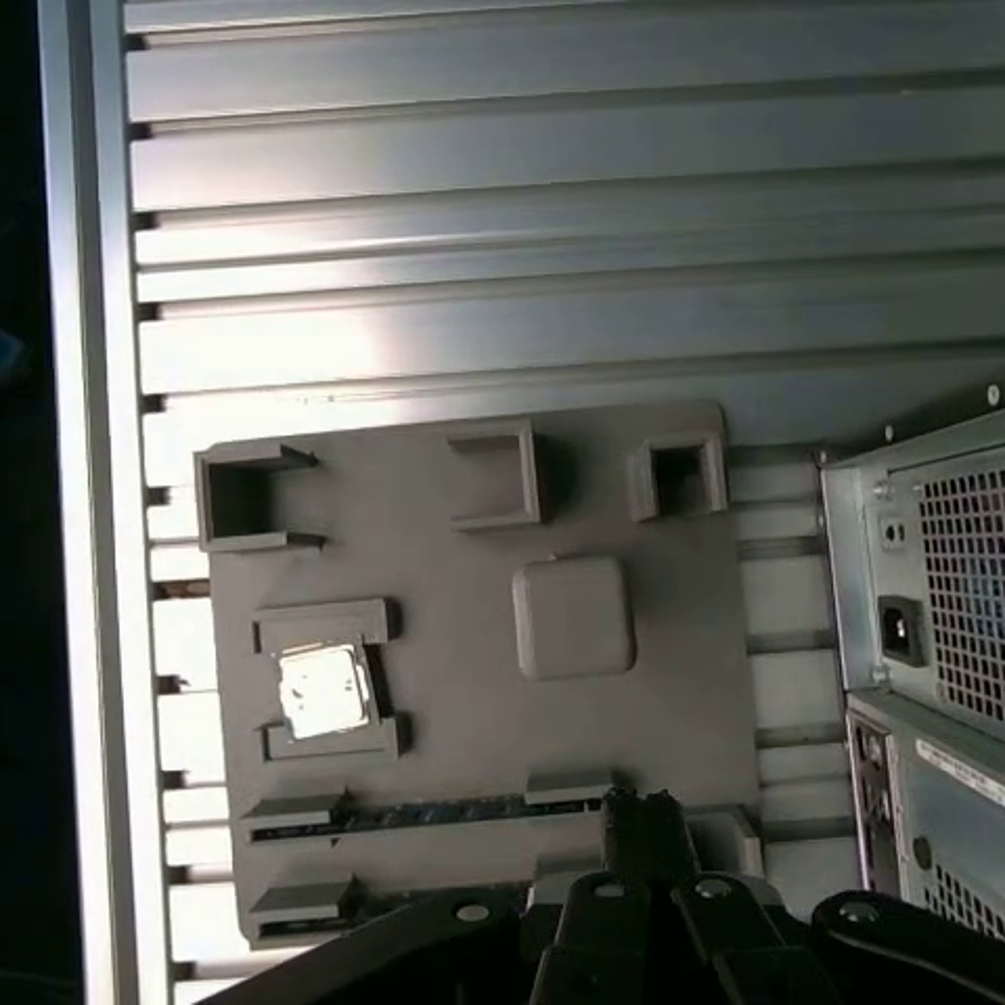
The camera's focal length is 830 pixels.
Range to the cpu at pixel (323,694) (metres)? about 0.329 m
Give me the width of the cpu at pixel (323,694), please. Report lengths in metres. about 0.035 m
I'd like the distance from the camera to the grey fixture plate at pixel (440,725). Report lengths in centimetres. about 34.1 cm
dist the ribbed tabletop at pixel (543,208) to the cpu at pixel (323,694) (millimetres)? about 222 mm
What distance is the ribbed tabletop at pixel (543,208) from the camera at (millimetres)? about 356 mm
